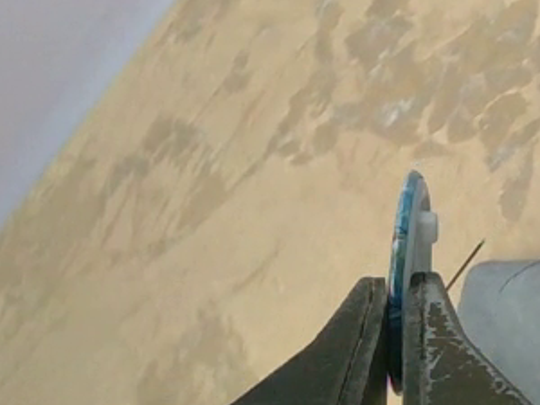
Question: Can you tell how far pixel (224, 92) is from the camera? Answer in centimeters. Digits only.
Answer: 49.3

Question: How far away from the viewer does pixel (29, 312) sit? Answer in centimeters. Digits only.
Answer: 54.8

Question: Estimate how far from the lens pixel (501, 404) is. Answer in centimeters. Digits only.
Answer: 8.4

Question: Can you estimate how far pixel (116, 27) is from pixel (501, 404)? Answer in centimeters. Digits only.
Answer: 55.1

Question: Distance of pixel (116, 27) from the lens? Answer in centimeters. Digits only.
Answer: 59.6

Question: Is the camera closer to pixel (182, 360) than to pixel (173, 62)? Yes or no?
Answer: Yes

